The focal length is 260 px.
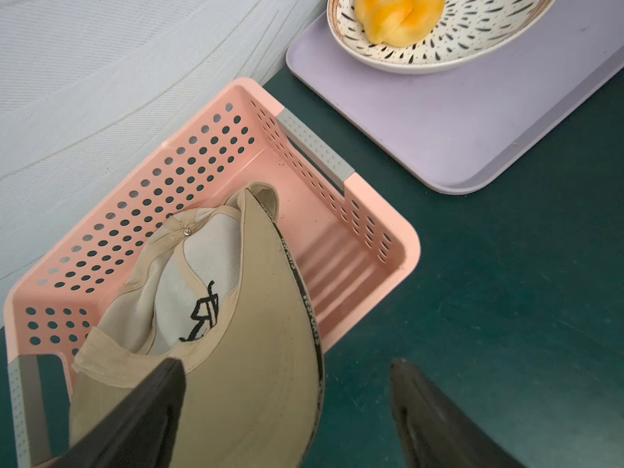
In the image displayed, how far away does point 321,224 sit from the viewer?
25.2 centimetres

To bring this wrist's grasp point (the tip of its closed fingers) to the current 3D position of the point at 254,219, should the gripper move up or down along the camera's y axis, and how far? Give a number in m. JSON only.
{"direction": "up", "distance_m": 0.057}

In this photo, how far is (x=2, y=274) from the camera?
286 mm

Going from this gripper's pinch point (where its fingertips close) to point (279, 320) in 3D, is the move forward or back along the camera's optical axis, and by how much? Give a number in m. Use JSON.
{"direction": "forward", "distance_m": 0.042}

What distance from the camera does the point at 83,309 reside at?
10.22 inches

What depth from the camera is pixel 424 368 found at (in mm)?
207

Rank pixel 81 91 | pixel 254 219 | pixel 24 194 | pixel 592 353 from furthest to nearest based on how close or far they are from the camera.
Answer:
pixel 24 194 > pixel 81 91 > pixel 592 353 > pixel 254 219

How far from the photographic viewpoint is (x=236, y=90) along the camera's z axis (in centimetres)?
22.6

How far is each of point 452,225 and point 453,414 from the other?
0.184 metres

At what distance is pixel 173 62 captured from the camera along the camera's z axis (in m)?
0.268

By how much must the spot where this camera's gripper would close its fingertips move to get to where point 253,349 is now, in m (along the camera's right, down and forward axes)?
(-0.023, 0.011, 0.047)

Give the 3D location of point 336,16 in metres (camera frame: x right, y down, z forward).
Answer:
(0.026, -0.223, 0.285)

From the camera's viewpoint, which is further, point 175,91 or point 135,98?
point 175,91

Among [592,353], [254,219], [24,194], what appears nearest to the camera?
[254,219]

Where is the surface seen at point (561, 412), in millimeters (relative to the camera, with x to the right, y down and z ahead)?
(155, 105, 186)

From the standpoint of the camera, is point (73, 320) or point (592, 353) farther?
point (73, 320)

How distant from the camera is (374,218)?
0.167 m

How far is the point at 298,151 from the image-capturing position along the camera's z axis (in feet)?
0.744

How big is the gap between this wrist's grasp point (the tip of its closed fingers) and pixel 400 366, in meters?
0.041

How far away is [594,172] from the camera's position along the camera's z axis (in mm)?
221

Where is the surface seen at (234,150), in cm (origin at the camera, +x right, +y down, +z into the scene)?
(-8.4, -8.3, 26.9)

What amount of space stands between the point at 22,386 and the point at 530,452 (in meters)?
0.358

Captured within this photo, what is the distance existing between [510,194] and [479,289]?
0.078m

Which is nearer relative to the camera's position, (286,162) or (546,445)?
(546,445)

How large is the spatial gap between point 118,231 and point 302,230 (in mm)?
183

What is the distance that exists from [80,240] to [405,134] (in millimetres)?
319

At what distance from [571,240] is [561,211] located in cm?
2.1
